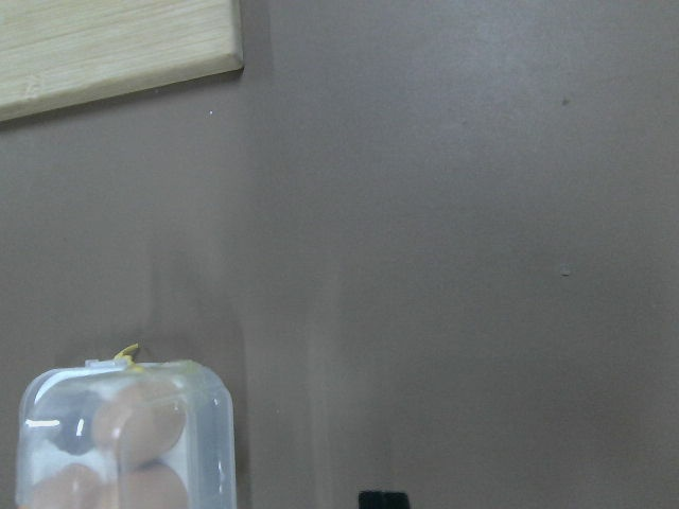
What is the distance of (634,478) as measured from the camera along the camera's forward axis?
0.24 m

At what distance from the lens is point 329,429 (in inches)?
10.84

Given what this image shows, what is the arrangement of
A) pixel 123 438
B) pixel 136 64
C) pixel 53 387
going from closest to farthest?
pixel 123 438 < pixel 53 387 < pixel 136 64

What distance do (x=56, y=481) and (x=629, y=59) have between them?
0.39 meters

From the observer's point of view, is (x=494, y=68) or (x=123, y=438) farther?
(x=494, y=68)

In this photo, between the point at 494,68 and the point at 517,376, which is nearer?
the point at 517,376

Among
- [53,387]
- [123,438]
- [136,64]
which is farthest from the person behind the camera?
[136,64]

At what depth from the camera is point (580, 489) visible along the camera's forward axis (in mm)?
247

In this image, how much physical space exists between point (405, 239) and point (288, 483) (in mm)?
153

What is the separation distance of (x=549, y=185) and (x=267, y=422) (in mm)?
207

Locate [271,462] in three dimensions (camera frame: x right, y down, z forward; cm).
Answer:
(-4.0, 12.0, 27.9)

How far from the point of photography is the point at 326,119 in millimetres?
298

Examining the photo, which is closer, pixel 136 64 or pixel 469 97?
pixel 469 97

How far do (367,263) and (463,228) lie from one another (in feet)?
0.19

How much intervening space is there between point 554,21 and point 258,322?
243 millimetres

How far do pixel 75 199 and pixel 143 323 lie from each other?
98 millimetres

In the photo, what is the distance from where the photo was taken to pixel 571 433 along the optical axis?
251 mm

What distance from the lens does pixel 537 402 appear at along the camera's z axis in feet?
0.84

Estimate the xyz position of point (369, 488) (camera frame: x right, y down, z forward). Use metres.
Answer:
(0.016, 0.128, 0.267)

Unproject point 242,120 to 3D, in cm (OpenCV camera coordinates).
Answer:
(-6.2, -8.4, 30.9)

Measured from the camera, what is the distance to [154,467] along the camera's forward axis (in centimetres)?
25.4

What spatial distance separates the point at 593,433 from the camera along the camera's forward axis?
0.25 m

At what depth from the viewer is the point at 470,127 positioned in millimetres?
280
